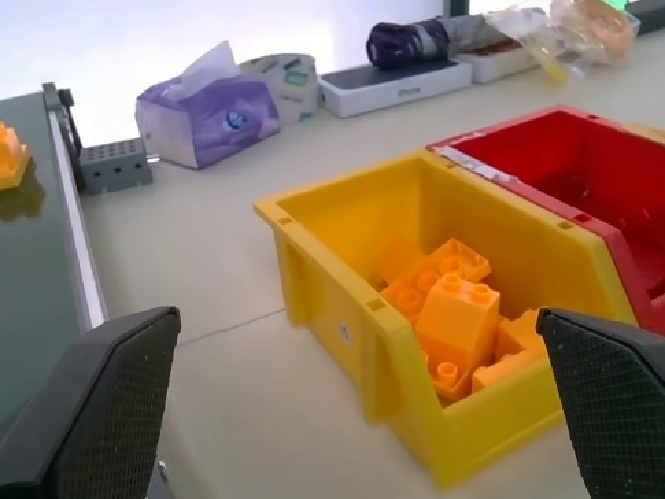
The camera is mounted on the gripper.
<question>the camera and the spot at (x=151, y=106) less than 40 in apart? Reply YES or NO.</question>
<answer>YES.</answer>
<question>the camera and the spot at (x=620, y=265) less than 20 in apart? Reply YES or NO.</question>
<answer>YES.</answer>
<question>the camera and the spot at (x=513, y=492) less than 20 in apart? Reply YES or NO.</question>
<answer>YES.</answer>
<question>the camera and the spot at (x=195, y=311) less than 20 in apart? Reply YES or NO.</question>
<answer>YES.</answer>
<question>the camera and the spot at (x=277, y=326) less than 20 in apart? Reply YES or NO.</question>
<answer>YES.</answer>
